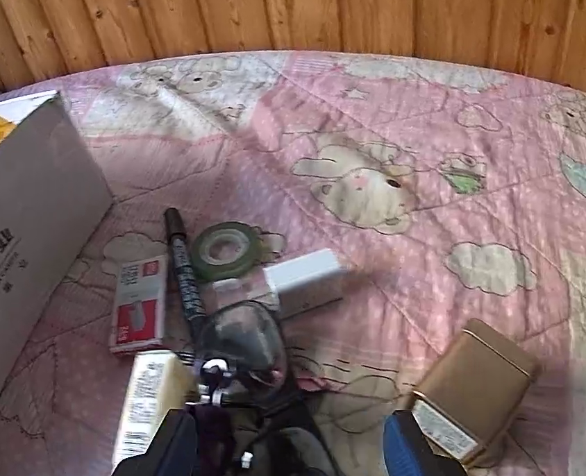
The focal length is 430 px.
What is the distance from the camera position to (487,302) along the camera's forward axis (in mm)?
248

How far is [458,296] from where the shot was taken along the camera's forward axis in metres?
0.25

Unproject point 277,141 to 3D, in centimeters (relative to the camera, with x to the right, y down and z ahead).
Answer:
(-1.4, -8.8, 38.2)

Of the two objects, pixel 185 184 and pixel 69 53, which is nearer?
pixel 185 184

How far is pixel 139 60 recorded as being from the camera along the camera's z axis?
58.4cm

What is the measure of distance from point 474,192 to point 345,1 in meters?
0.30

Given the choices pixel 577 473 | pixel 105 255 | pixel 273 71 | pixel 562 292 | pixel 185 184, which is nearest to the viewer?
pixel 577 473

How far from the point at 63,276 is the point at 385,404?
0.26 meters

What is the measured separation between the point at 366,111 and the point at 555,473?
34.8 cm

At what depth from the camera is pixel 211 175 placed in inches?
14.26

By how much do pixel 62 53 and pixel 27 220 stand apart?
0.49 metres

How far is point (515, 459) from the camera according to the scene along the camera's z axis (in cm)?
18.0

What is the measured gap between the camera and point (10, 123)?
1.026 feet

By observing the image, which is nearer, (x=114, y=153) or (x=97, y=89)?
(x=114, y=153)

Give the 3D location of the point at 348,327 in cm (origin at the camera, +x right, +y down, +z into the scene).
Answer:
(3.3, 5.3, 24.8)

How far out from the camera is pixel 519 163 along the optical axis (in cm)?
33.7

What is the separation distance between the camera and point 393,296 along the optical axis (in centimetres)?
25.9

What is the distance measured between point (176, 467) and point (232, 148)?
1.061 feet

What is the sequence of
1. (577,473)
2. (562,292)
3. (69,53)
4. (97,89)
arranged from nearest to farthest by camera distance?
(577,473), (562,292), (97,89), (69,53)

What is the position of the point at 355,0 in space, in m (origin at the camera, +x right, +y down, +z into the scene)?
(0.074, -0.291, 0.458)

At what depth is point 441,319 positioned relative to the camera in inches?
9.56

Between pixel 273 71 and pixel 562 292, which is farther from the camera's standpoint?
pixel 273 71

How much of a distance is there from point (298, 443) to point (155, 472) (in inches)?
4.72
